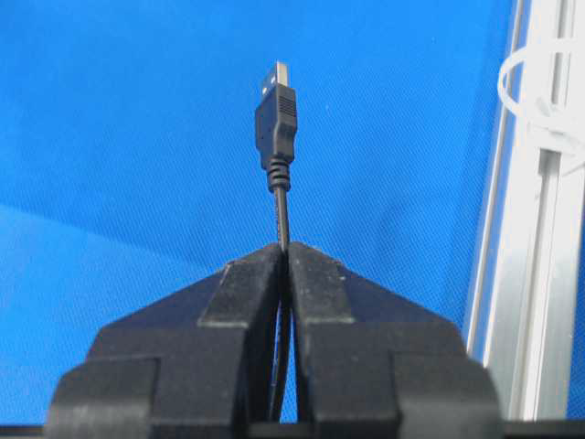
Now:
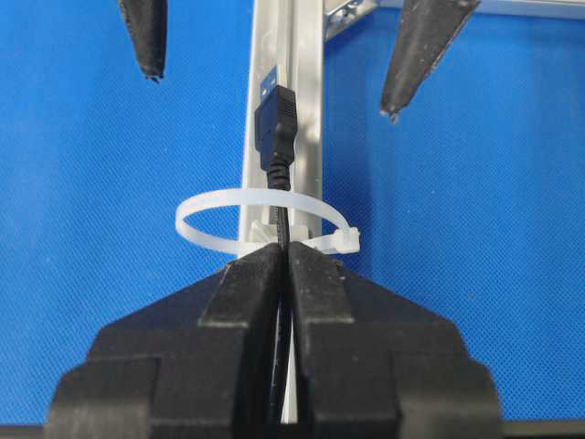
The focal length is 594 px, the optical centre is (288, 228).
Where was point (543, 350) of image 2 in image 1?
out of view
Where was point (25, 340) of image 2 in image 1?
[303, 166]
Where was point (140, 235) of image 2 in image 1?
[406, 103]
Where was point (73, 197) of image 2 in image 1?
[350, 60]
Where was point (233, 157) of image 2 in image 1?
[493, 55]
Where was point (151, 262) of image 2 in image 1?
[414, 127]
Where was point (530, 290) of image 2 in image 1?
out of view
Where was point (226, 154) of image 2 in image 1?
[486, 50]
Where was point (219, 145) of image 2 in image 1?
[481, 42]
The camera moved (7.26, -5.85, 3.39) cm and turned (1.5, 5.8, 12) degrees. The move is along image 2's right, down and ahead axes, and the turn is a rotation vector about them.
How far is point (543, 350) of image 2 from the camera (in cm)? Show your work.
Match in image 1: out of view, so can't triangulate
Depth by eye ≈ 22.4 cm
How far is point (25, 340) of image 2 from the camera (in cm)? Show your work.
Match in image 1: (303, 166)
Lens distortion: small
Corrected for the turn = (303, 166) rotated by (-1.5, -5.8, -12) degrees = (232, 186)
Parallax in x = 232 − 25 = 207 px
Pixels from centre = 232 − 288 = -56 px
Depth = (focal length × move right − pixels from centre × move ahead) / parallax = (594 × 7.26 − (-56) × 3.39) / 207 = (4312.44 − (-189.84)) / 207 = 4502.28 / 207 = 21.8 cm
